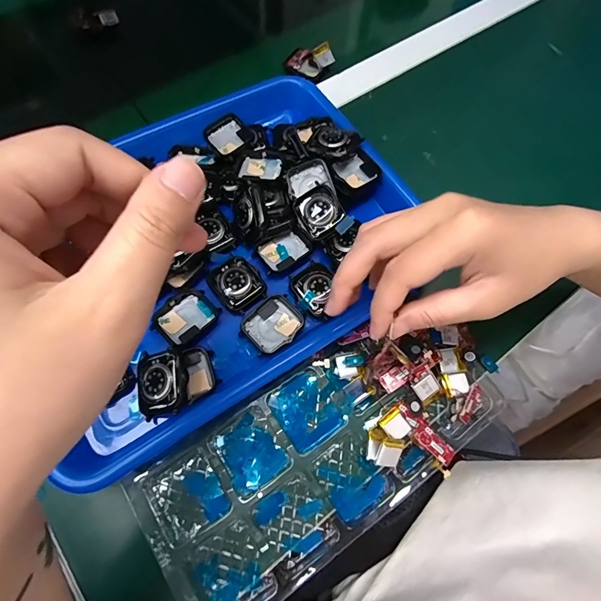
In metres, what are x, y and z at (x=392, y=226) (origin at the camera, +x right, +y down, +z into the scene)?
(0.050, -0.040, 0.203)

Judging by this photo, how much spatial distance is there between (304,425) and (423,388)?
9.2 cm

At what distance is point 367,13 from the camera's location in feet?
2.828

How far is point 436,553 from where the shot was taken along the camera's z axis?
0.278 metres

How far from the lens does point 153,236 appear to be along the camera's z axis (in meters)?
0.108

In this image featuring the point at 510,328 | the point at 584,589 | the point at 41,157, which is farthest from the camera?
the point at 510,328

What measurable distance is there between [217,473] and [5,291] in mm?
218

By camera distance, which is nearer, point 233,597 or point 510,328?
point 233,597

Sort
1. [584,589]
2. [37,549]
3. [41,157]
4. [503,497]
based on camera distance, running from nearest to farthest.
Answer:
1. [41,157]
2. [37,549]
3. [584,589]
4. [503,497]

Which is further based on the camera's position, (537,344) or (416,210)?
(537,344)

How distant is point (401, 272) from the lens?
0.196 metres

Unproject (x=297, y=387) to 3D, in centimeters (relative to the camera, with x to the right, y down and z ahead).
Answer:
(-0.2, 6.7, 28.7)

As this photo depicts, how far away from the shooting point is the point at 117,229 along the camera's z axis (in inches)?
4.10

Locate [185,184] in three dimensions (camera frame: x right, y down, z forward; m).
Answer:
(-0.036, -0.037, 0.118)

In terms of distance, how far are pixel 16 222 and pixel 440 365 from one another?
27.5cm

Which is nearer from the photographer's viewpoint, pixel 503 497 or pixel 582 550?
pixel 582 550

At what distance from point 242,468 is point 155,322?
0.406 feet

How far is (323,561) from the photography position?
0.243m

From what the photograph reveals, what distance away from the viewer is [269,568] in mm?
249

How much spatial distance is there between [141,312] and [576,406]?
993mm

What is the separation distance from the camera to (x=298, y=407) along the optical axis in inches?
11.09

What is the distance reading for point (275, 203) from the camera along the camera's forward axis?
30.8cm
